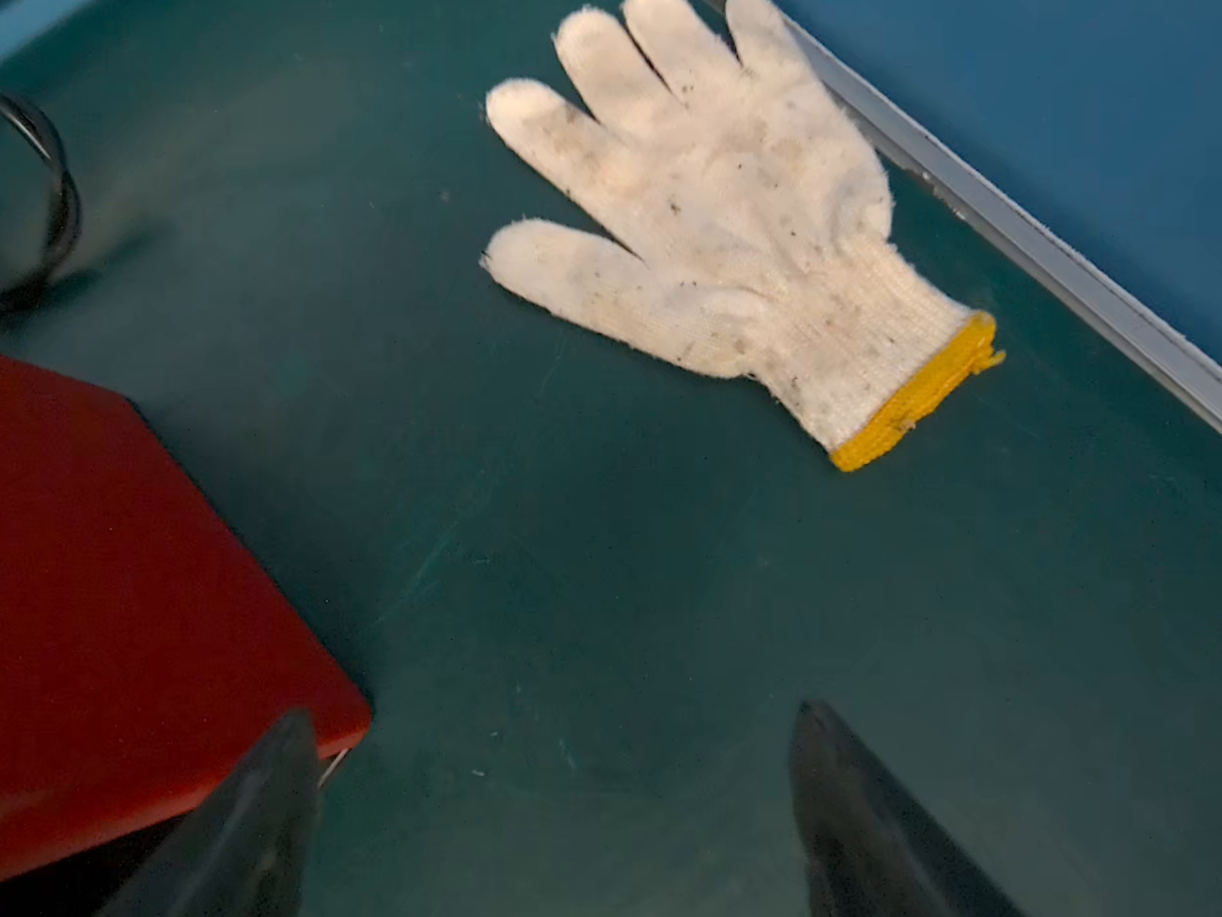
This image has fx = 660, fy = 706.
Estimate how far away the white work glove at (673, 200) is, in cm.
28.3
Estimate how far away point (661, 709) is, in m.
0.206
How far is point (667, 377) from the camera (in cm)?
24.9
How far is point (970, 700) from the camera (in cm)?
19.1
